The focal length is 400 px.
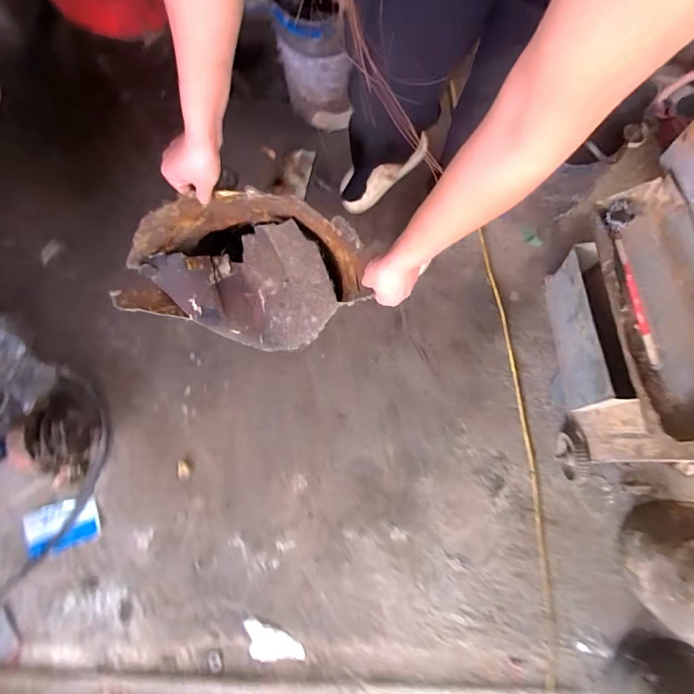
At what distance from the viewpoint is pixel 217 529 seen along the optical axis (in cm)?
96.1

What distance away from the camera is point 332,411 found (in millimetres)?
1026

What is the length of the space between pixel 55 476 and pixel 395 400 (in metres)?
0.832

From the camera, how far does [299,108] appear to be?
1.202 m

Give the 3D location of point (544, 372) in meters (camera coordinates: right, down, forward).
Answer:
(0.508, 0.065, 1.031)

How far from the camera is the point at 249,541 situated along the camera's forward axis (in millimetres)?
958

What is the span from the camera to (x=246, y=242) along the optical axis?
0.780 m

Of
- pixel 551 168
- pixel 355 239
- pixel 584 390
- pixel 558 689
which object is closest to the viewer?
pixel 551 168

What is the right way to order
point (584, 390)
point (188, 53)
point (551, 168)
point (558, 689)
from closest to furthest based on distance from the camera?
point (551, 168)
point (188, 53)
point (584, 390)
point (558, 689)

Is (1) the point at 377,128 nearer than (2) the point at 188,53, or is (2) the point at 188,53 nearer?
(2) the point at 188,53

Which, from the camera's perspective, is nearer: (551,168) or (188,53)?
(551,168)

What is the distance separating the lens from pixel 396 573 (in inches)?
36.91

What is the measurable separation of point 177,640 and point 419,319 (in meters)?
0.937

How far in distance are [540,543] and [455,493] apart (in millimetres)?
218

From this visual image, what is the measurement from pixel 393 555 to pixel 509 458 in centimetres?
36.4

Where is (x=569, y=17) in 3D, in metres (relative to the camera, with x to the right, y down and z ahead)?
(0.126, -0.186, 0.225)

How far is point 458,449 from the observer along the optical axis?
0.998 m

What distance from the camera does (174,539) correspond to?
0.962 m

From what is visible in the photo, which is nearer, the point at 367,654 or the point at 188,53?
the point at 188,53

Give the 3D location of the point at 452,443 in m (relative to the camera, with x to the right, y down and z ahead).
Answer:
(0.259, 0.237, 0.995)

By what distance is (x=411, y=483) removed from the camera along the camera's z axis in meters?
0.997

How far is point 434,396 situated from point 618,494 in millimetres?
486

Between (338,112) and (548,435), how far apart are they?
100.5cm
